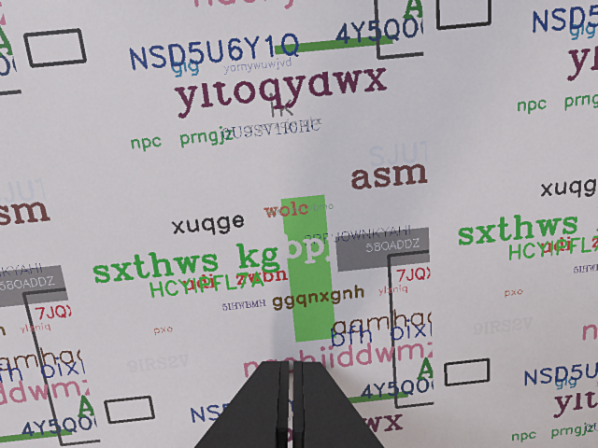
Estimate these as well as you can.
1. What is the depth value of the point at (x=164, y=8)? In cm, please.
9 centimetres
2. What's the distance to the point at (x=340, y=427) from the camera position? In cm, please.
8 centimetres
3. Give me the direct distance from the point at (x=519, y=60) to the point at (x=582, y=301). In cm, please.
6 centimetres
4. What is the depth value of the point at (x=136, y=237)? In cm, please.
10 centimetres
